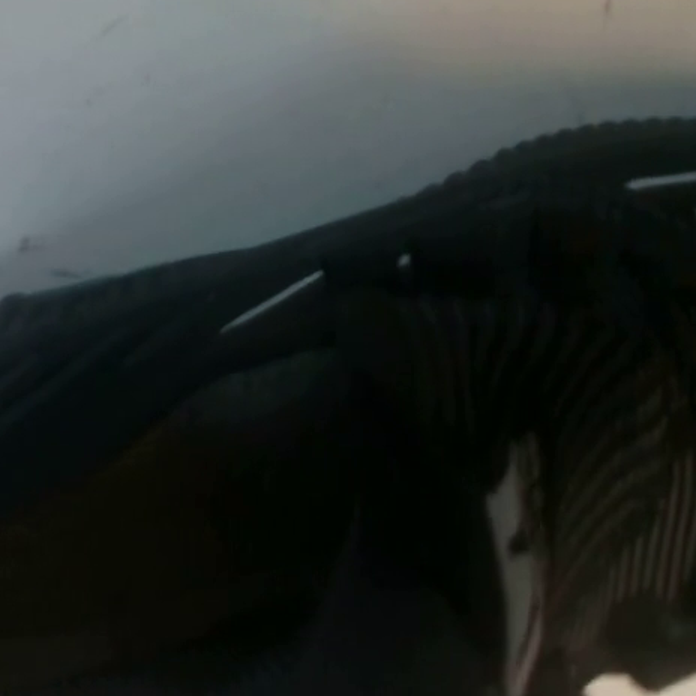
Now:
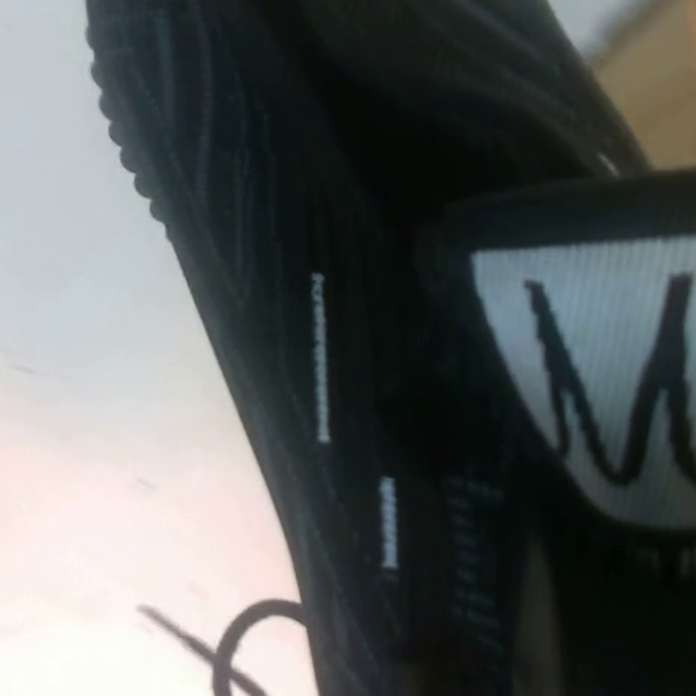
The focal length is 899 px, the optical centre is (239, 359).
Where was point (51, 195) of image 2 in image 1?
out of view
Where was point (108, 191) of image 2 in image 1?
out of view
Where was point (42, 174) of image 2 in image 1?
out of view
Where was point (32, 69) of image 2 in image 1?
out of view
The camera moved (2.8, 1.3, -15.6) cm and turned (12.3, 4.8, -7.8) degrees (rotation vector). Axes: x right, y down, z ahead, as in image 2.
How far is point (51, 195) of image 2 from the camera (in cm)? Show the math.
Match in image 1: out of view, so can't triangulate
Depth by eye ≈ 37.1 cm
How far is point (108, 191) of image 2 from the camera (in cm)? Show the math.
Match in image 1: out of view, so can't triangulate
Depth by eye ≈ 37.3 cm
